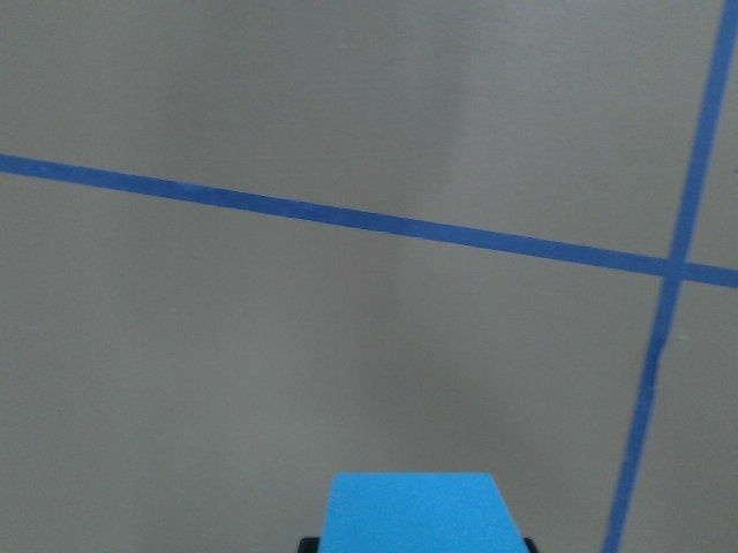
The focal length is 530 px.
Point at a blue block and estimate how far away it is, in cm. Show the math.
Position in the image: (406, 512)
Edge pixels: (328, 513), (509, 513)
Apparent size = 509 - 328 = 181 px
Actual size ≈ 5.0 cm
Distance from the camera = focal length * actual size / apparent size = 530 * 5.0 / 181 = 14.6 cm
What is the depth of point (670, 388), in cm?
30.0
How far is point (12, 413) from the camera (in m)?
0.324
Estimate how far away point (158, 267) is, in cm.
30.2
